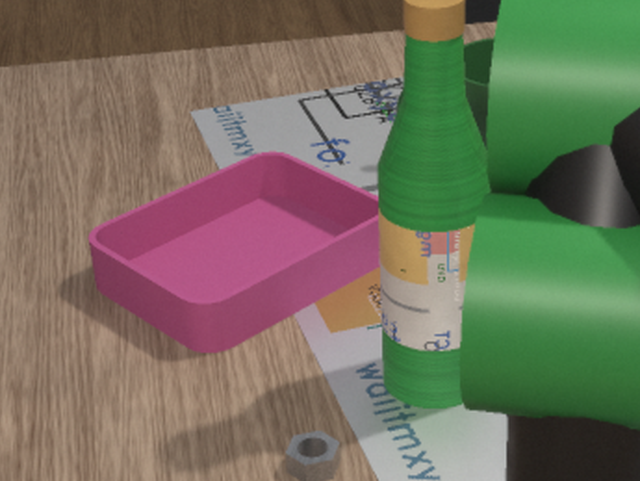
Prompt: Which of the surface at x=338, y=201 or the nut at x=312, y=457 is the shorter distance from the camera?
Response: The nearer one is the nut at x=312, y=457.

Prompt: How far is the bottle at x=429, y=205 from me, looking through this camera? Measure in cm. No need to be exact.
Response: 73cm.

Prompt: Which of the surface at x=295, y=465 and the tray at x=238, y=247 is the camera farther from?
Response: The tray at x=238, y=247 is the more distant one.

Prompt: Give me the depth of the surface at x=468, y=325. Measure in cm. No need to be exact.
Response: The depth is 53cm.

